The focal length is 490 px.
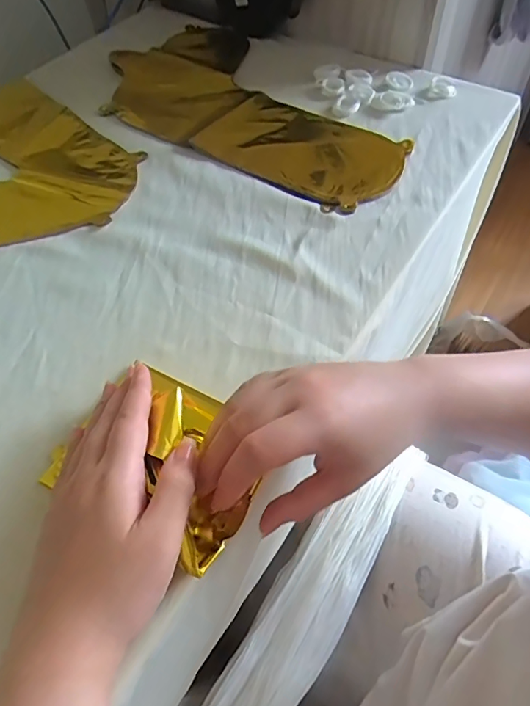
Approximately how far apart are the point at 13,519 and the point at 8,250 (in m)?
0.251

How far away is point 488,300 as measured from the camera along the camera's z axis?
1.391 metres

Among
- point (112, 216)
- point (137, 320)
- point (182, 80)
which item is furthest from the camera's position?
point (182, 80)

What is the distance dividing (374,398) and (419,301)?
0.809ft

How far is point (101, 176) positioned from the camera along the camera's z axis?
49.2 cm

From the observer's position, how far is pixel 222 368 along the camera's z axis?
1.175 feet

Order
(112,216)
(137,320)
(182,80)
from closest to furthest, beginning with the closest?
(137,320) → (112,216) → (182,80)

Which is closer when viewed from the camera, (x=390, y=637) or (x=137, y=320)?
(x=137, y=320)

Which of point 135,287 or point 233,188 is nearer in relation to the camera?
point 135,287

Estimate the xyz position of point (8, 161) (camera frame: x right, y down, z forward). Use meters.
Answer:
(-0.276, -0.206, 0.522)

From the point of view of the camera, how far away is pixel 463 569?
448mm

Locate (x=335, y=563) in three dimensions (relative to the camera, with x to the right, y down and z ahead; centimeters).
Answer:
(6.9, 20.6, 47.5)

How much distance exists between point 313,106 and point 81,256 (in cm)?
32.1

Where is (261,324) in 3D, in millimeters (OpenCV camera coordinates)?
(-3, -22, 380)

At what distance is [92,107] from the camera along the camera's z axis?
1.889 ft

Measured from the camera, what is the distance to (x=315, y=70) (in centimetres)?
59.4

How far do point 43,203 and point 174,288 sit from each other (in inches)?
6.95

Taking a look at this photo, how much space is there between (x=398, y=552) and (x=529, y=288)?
120.8cm

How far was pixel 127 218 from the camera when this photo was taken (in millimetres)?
457

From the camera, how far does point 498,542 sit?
462mm

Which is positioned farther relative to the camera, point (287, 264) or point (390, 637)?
point (390, 637)

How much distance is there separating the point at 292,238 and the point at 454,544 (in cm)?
32.7

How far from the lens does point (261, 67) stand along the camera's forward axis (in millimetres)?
624
